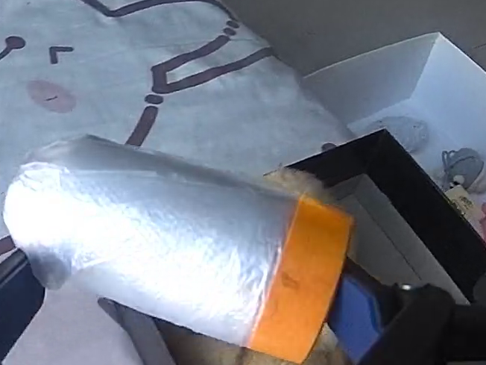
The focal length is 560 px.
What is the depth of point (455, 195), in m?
0.596
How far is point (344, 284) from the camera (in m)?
0.120
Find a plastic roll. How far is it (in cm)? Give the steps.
Position in the image: (180, 240)
Edge pixels: (8, 189), (335, 290)
Apparent span = √((335 − 8)² + (290 − 189)²) = 342 px
Real span ≈ 8.2 cm
Distance from the camera = focal length × real span / apparent span = 560 × 8.2 / 342 = 13.4 cm
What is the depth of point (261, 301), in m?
0.121
